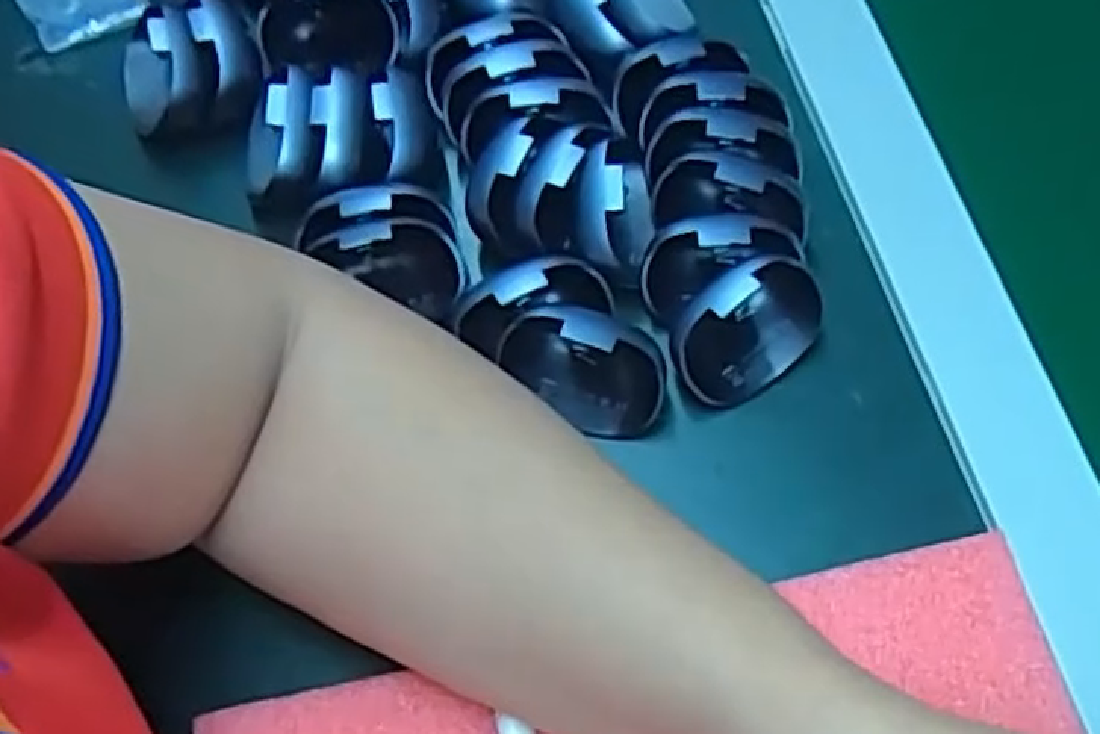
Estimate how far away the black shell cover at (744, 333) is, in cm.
36.9
